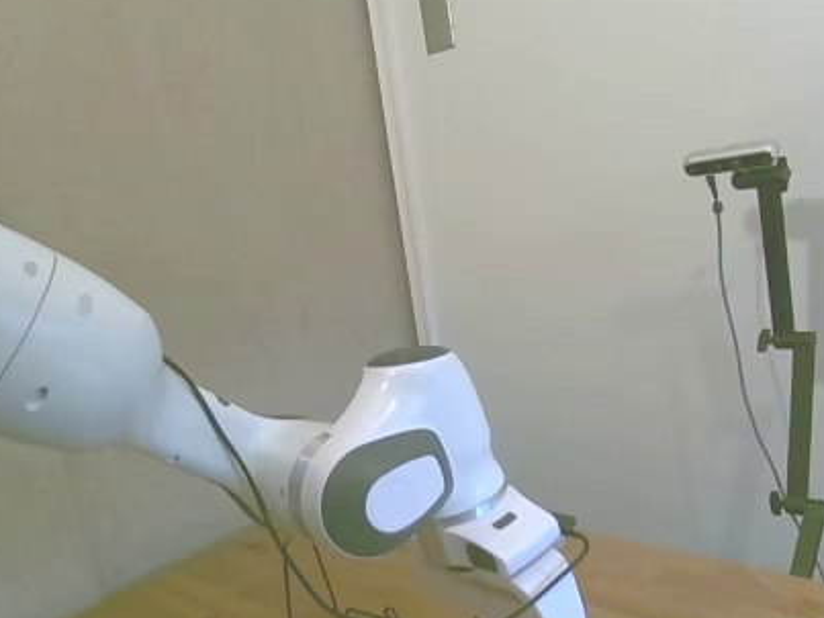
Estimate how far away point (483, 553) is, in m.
0.62
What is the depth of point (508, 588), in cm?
65.1
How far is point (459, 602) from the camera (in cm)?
72.7
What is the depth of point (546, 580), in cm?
62.0
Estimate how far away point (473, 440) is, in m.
0.63
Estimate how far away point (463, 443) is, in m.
0.62
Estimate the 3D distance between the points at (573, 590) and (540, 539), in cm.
5.0
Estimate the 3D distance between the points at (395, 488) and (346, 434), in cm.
5.3
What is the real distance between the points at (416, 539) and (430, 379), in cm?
19.6
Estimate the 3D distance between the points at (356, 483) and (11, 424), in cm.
21.3
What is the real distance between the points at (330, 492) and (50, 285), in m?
0.22
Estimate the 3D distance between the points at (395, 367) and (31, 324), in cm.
25.5
